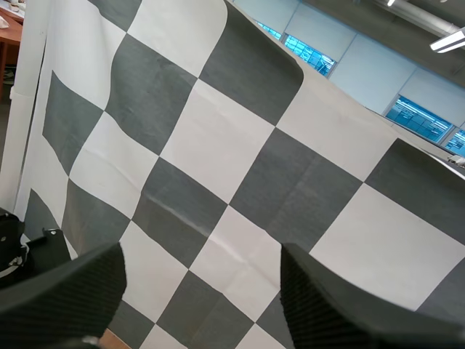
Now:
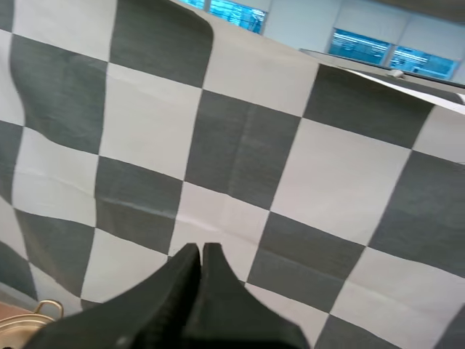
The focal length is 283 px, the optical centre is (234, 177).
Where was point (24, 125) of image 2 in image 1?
[104, 110]
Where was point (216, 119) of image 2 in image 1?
[280, 158]
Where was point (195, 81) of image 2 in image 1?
[271, 118]
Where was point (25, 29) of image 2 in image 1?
[137, 32]
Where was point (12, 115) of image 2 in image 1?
[99, 98]
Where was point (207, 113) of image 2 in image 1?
[272, 150]
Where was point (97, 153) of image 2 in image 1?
[159, 154]
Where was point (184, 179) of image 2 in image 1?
[229, 204]
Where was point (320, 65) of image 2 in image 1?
[398, 139]
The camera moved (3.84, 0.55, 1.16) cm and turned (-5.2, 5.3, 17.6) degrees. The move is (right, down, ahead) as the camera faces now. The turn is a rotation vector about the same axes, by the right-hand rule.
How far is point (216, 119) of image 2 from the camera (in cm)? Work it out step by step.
Same point in image 1: (280, 158)
Lens distortion: small
Corrected for the turn = (280, 158) rotated by (5.2, -5.3, -17.6) degrees = (242, 124)
Shift in x = 242 - 216 = 26 px
Pixels from centre = 242 - 234 = 8 px
Depth = (focal length * move right - pixels from centre * move ahead) / shift = (283 * 3.84 - 8 * 1.16) / 26 = (1086.72 - 9.28) / 26 = 1077.44 / 26 = 41.4 cm
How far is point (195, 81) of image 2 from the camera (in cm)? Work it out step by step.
Same point in image 1: (271, 118)
Lens distortion: small
Corrected for the turn = (271, 118) rotated by (5.2, -5.3, -17.6) degrees = (222, 87)
Shift in x = 222 - 195 = 27 px
Pixels from centre = 222 - 234 = -12 px
Depth = (focal length * move right - pixels from centre * move ahead) / shift = (283 * 3.84 - (-12) * 1.16) / 27 = (1086.72 - (-13.92)) / 27 = 1100.64 / 27 = 40.8 cm
